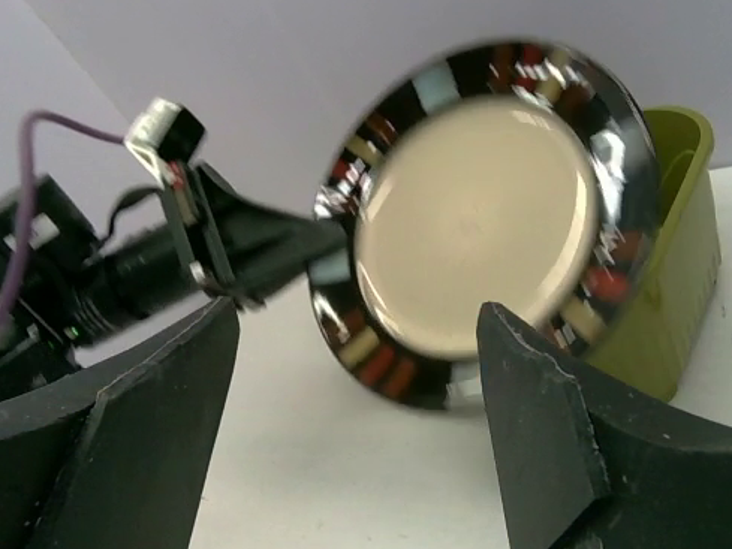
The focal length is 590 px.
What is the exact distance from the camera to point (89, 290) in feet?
1.291

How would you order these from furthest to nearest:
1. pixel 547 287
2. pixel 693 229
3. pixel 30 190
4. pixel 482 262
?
1. pixel 693 229
2. pixel 30 190
3. pixel 482 262
4. pixel 547 287

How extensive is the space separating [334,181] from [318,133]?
51.9 cm

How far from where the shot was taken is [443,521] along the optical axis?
0.541 metres

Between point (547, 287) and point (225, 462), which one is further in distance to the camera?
point (225, 462)

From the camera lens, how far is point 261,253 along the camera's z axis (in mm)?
391

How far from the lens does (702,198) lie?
18.83 inches

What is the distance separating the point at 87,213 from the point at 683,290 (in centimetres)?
87.8

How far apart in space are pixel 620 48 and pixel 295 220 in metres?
0.466

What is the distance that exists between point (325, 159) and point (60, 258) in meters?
0.596

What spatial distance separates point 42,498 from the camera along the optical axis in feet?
0.224

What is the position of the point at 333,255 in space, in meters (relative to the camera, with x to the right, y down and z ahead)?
(-0.022, -0.013, 0.394)

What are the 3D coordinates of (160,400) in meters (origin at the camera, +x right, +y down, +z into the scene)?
(-0.035, 0.022, 0.102)

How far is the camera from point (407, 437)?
25.01 inches

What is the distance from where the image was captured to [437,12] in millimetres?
691

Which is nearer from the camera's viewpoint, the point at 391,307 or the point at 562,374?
the point at 562,374

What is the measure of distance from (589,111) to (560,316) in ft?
0.363

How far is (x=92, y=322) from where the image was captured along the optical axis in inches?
15.69

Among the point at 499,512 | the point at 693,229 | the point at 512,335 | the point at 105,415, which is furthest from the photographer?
the point at 499,512

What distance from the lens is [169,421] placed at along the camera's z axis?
0.107 m

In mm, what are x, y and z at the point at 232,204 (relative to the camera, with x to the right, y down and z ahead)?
(-91, -48, 403)

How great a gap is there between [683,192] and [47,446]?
1.562 feet

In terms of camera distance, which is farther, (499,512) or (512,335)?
(499,512)
